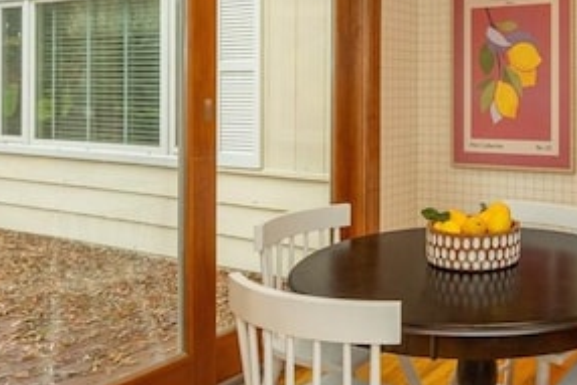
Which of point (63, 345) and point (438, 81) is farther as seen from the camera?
point (438, 81)

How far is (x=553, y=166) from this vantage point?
3.70 metres

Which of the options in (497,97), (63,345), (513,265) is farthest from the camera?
(497,97)

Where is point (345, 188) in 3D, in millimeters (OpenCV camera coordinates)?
(301, -25, 3816)

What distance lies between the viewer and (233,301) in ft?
5.80

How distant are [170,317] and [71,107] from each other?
0.89 meters

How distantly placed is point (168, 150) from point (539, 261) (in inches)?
56.2

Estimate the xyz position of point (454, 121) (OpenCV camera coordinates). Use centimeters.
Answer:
(92, -39, 402)

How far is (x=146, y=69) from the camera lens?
9.19ft

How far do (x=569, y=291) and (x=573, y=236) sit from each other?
0.73 meters

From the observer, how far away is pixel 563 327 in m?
1.69

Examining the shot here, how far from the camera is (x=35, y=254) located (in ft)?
8.43

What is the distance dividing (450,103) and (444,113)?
0.07 metres

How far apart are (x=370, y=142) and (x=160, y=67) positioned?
131cm

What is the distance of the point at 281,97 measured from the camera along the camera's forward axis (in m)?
3.49

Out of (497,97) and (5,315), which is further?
(497,97)

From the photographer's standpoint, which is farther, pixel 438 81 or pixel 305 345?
pixel 438 81

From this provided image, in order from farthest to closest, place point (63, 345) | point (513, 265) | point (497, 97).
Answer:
1. point (497, 97)
2. point (63, 345)
3. point (513, 265)

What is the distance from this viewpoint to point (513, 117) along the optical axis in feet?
12.5

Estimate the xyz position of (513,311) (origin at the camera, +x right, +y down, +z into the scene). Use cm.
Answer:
(54, 29, 176)

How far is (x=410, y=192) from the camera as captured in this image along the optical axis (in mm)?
4158

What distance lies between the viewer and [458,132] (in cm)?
401

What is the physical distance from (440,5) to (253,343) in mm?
2779
